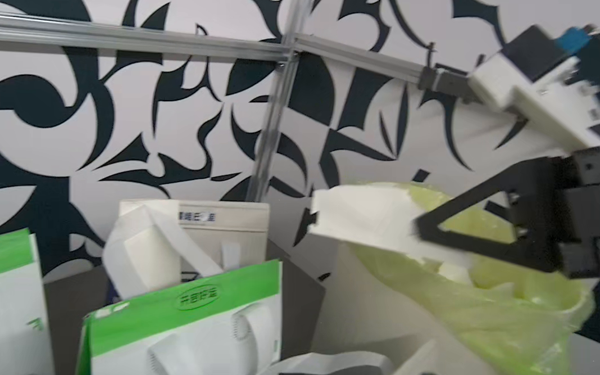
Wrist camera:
> depth of the lime-lined bin at 491,315
In centimeters, please. Just the number.
40.3
> Which would the camera see as farther away: point 540,13 or point 518,185?
point 540,13
> What is the distance between the camera and point 222,77 in centimeters? Just the number.
78.2
> distance from camera to point 218,174 in centimeters? Just the number.
89.4
